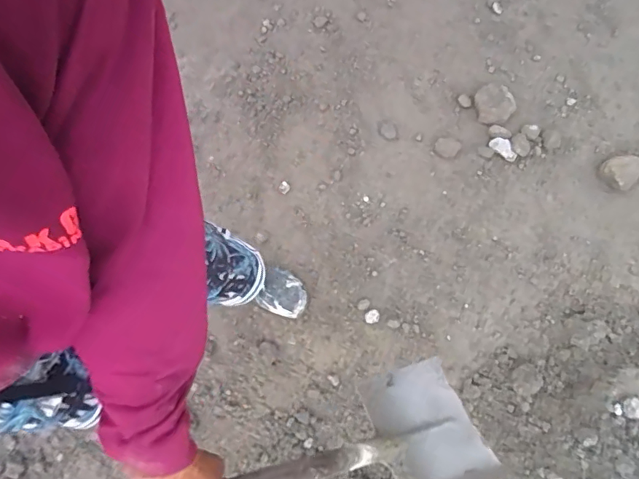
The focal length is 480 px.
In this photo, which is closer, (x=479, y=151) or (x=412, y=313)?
(x=412, y=313)

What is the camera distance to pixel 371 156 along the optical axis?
144.9cm

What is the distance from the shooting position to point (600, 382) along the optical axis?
1.145 meters

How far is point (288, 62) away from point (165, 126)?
4.456ft

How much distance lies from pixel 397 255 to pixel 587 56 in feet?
3.132

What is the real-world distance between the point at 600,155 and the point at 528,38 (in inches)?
18.52

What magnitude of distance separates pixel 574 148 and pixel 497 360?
68.5cm

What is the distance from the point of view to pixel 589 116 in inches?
58.37

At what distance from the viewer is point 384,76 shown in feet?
5.009

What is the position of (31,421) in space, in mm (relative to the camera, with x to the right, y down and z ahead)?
(-400, 254, 669)

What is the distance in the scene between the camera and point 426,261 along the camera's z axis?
1.352m

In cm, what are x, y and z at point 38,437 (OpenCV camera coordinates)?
(-73.3, 51.5, 125.2)

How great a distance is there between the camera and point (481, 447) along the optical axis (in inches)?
35.02

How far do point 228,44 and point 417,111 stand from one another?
646 mm

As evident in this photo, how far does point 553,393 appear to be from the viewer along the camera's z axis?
118.9cm

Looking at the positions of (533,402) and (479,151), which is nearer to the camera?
(533,402)

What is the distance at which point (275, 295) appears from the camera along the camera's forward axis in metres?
1.277

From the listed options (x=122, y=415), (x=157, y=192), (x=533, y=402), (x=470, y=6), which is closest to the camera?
(x=157, y=192)

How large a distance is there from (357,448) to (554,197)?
104.5 cm

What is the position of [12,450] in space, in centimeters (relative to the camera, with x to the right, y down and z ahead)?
(-79.9, 54.8, 124.8)

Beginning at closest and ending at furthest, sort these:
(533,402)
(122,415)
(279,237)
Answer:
(122,415) < (533,402) < (279,237)

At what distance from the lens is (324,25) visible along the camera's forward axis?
156.2 centimetres

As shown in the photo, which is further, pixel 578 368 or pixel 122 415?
pixel 578 368
